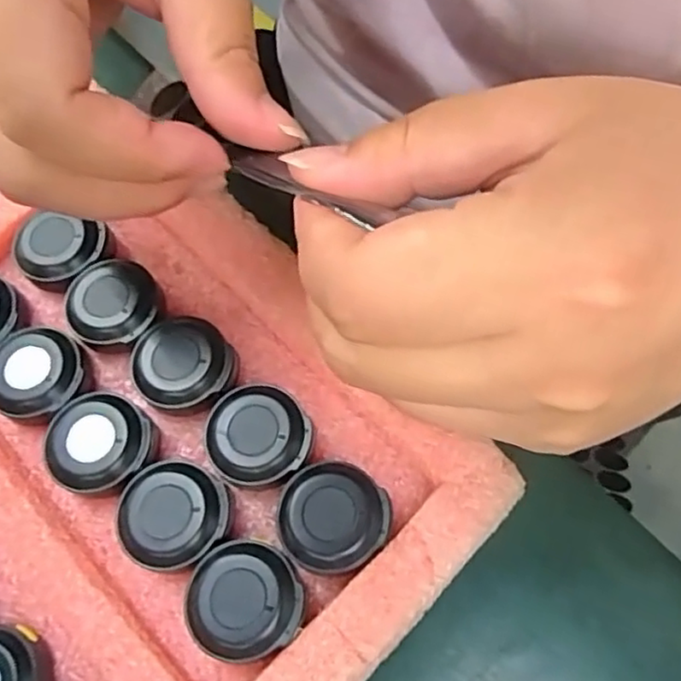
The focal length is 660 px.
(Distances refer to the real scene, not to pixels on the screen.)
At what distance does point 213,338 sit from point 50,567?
7.6cm

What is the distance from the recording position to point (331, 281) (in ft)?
0.402

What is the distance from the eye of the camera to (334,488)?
181 millimetres

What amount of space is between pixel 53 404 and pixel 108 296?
0.121 feet

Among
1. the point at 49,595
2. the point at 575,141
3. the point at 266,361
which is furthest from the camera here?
the point at 266,361

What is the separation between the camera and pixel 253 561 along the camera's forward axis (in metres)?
0.178

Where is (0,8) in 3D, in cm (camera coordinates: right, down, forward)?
(-6.5, -6.4, 12.9)

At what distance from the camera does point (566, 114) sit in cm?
12.9

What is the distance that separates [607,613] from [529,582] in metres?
0.022

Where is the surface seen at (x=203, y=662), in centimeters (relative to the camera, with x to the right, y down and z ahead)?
(-3.6, 8.5, 17.8)

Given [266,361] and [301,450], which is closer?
[301,450]

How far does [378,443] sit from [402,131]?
0.096 metres

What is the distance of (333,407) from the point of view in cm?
20.4

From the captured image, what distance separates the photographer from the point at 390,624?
0.550ft

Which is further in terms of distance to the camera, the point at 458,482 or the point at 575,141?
the point at 458,482

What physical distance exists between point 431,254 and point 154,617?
133mm

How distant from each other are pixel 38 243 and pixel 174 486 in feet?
0.316

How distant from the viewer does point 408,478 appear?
0.635 feet

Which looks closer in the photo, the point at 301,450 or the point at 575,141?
the point at 575,141

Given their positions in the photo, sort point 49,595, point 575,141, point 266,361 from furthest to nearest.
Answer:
point 266,361
point 49,595
point 575,141

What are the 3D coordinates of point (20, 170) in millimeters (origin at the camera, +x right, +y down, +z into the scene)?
(-70, -38, 149)

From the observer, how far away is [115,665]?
17.0 cm

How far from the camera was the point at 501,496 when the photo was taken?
18.0 cm
